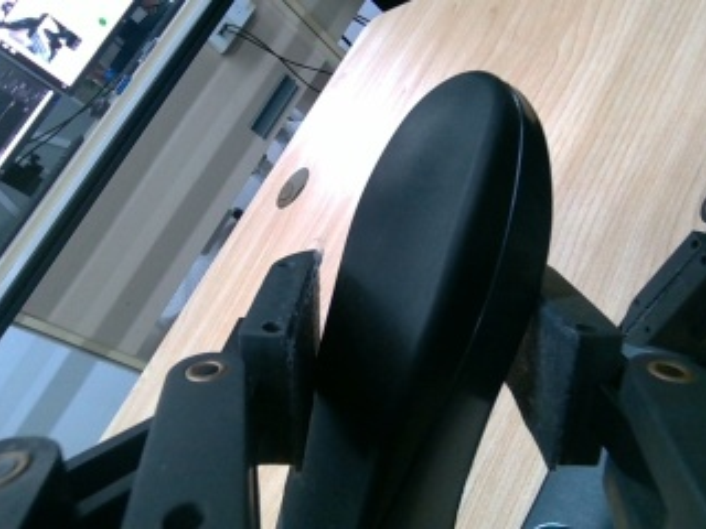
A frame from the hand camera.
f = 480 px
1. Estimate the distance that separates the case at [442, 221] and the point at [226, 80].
59.6 inches.
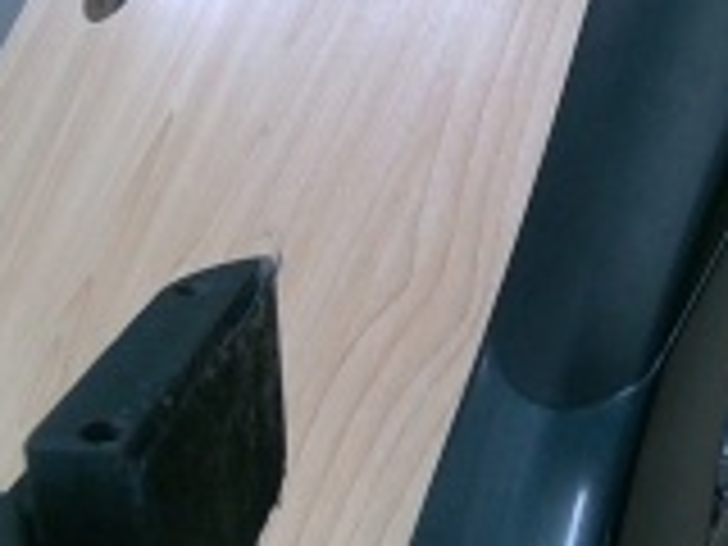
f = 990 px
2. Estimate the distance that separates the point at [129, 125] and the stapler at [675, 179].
13.2 inches.
